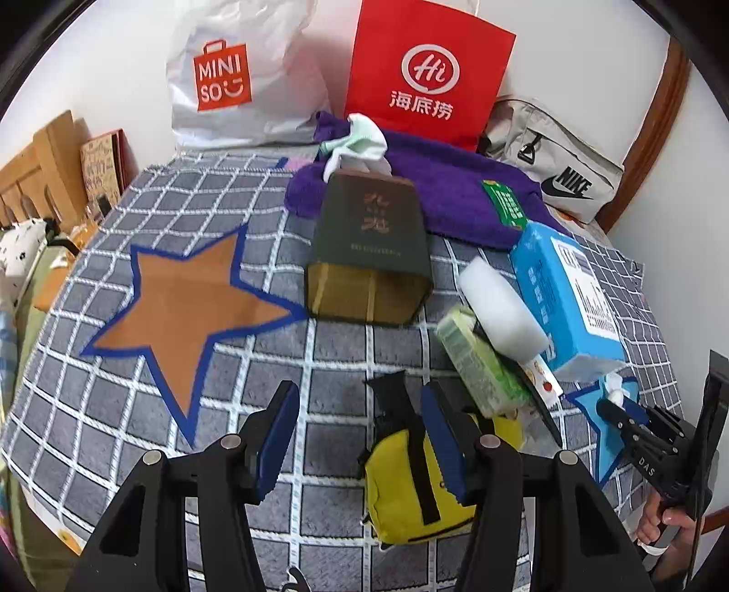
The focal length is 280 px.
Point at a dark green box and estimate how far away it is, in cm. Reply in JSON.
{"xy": [368, 270], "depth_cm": 16.1}
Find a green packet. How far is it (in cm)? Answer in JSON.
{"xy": [502, 196], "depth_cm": 35.2}
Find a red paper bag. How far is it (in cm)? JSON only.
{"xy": [431, 91], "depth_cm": 30.6}
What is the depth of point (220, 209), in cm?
25.8
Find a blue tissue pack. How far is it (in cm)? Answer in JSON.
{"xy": [560, 288], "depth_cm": 19.8}
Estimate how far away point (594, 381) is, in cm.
21.1
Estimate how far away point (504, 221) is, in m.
0.325
